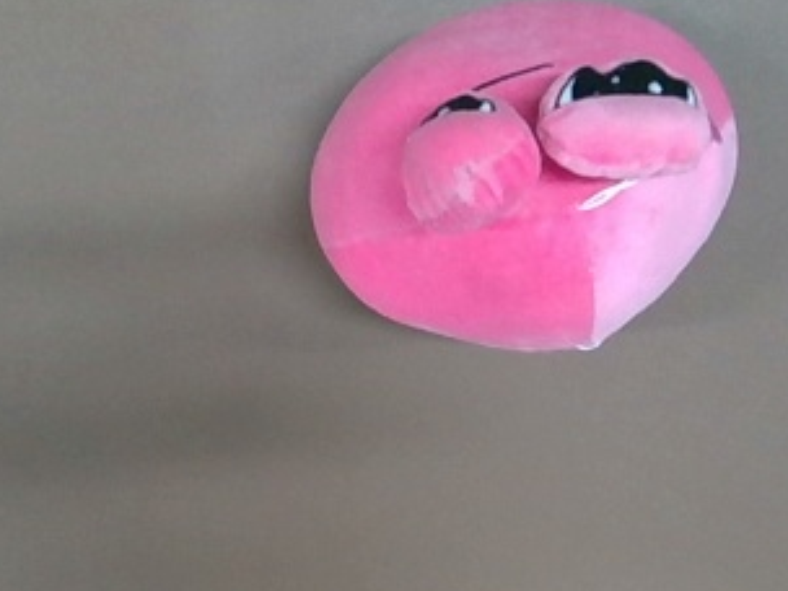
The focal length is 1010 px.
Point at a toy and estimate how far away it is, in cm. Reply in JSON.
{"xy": [524, 172], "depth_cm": 33.1}
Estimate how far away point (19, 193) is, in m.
0.521
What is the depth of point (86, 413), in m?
0.553
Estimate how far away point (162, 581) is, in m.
0.579
